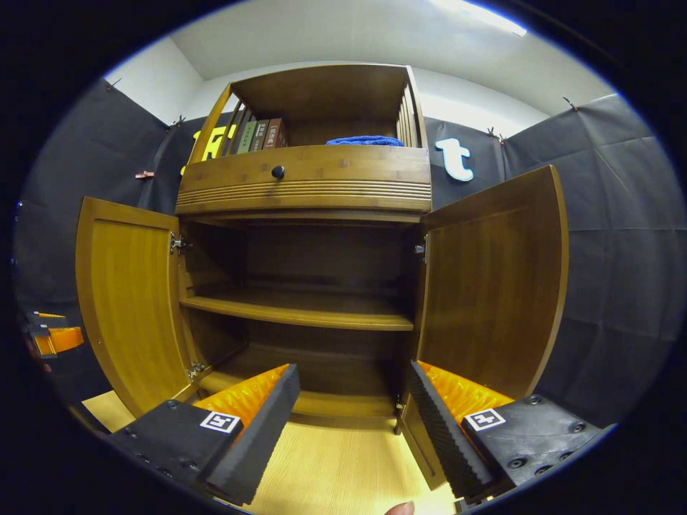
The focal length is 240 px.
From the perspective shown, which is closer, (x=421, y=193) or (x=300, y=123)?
(x=421, y=193)

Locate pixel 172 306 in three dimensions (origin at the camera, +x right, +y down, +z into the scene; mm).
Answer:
(-387, 121, 402)

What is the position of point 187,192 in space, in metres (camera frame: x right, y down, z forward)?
(-0.349, -0.165, 0.407)

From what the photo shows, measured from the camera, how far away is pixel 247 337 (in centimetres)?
80.1

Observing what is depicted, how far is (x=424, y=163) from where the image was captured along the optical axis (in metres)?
0.39

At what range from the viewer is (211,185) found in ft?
1.33

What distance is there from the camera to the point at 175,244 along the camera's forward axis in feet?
1.34

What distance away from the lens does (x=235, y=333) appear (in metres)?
0.71

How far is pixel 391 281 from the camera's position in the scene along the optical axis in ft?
2.48

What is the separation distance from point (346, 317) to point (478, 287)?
0.942 ft

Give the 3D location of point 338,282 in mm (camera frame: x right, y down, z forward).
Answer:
(-16, 97, 765)

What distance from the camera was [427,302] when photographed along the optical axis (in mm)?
369

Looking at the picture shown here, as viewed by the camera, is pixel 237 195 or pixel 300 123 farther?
pixel 300 123

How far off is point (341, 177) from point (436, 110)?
117.1 centimetres

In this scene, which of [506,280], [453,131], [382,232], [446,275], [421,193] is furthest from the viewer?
[453,131]

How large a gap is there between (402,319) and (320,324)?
0.17 m

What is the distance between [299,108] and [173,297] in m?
0.81

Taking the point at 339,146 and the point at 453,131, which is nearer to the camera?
the point at 339,146

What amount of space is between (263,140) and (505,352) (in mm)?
834

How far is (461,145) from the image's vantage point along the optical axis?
39.27 inches

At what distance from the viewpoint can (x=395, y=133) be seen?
0.78 m

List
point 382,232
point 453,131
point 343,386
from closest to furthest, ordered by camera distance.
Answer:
1. point 343,386
2. point 382,232
3. point 453,131

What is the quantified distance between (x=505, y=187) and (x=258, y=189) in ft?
1.31
